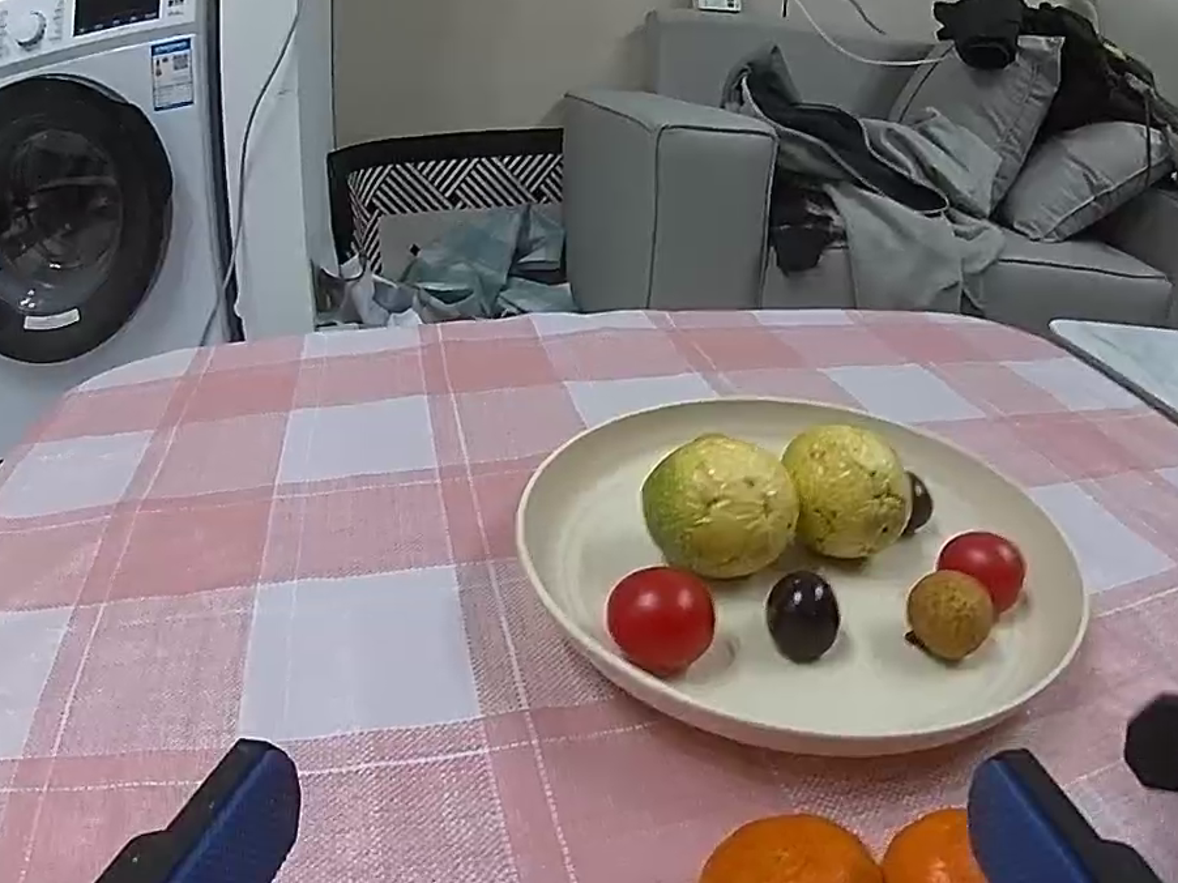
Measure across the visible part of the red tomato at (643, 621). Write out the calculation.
True size ≈ 3.0 cm
Edges: (606, 621), (713, 621)
Apparent size = 713 - 606 = 107 px
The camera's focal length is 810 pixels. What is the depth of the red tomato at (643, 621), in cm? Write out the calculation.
Distance = focal length × true size / apparent size = 810 × 3.0 / 107 = 22.7 cm
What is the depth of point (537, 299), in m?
1.614
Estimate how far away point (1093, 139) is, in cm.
134.2
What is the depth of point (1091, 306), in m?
1.316
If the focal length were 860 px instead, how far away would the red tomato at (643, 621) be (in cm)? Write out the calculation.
Distance = focal length × true size / apparent size = 860 × 3.0 / 107 = 24.1 cm
